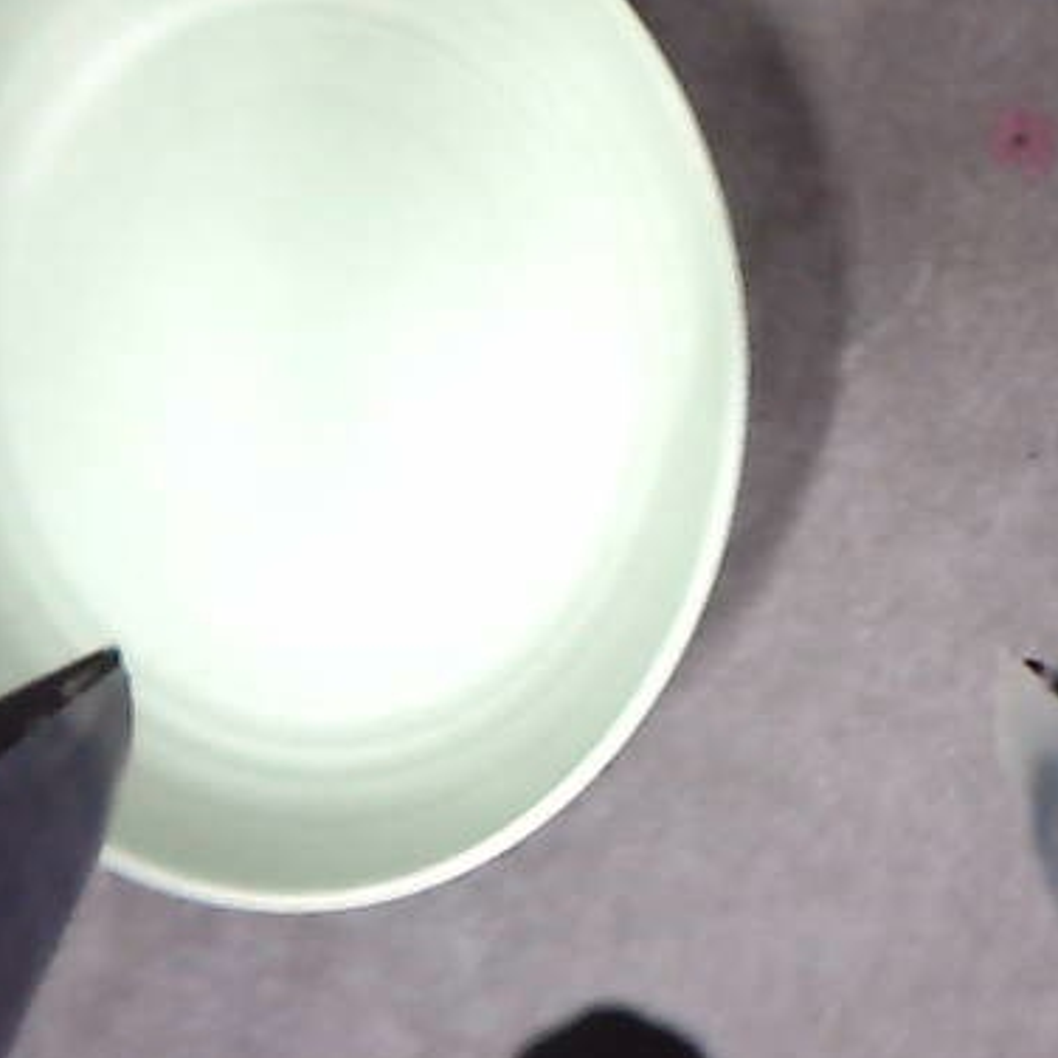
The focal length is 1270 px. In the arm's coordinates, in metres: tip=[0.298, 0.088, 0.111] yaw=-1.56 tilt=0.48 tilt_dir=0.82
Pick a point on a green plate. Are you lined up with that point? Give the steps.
Green plate: pixel (279, 324)
Spot straight below the gripper: (785, 563)
Gap right in the image ~ -0.105 m
Gap up in the image ~ 0.043 m
Image right, in the arm's axes = (cos(yaw), sin(yaw)) = (cos(-1.56), sin(-1.56)) = (0.011, -1.000)
Image up, in the arm's axes = (-sin(yaw), cos(yaw)) = (1.000, 0.011)
Move = gap right * image right + gap up * image up = -0.105 * (0.011, -1.000) + 0.043 * (1.000, 0.011) = (0.042, 0.105) m
Goal = tip + move = (0.298, 0.088) + (0.042, 0.105) = (0.340, 0.193) m
Length of the move = sqrt(0.042**2 + 0.105**2) = 0.113 m
Lined up (within 0.02 m)? 0.113 >= 0.02, so no
